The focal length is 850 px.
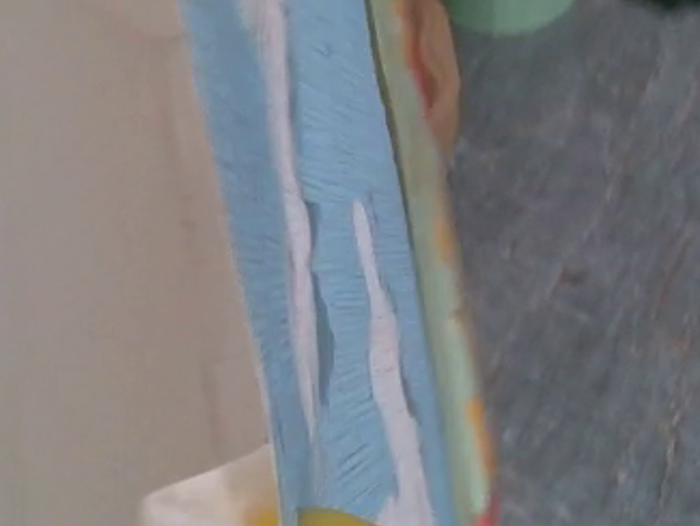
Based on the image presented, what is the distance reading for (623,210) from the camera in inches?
19.70

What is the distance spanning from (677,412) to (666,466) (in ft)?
0.10

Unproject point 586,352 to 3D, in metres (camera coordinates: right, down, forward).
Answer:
(0.127, 0.048, 0.470)

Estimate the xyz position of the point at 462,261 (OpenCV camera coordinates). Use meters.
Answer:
(0.063, -0.001, 0.494)

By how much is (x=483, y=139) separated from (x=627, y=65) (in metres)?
0.10

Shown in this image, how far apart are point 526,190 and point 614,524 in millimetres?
190

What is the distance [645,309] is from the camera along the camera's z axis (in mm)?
478

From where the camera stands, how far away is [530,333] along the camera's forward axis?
47.6cm

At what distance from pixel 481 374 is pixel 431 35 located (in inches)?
7.20

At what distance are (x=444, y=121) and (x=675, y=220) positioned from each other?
6.13 inches

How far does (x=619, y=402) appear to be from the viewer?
459mm

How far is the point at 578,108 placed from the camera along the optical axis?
1.729 feet

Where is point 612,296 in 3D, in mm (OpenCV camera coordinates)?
(144, 18, 481)

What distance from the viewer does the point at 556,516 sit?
1.441ft

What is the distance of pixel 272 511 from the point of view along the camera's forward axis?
0.09 metres

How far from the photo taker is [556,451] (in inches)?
17.77

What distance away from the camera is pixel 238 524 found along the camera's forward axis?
0.08m

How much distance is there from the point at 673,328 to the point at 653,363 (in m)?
0.02
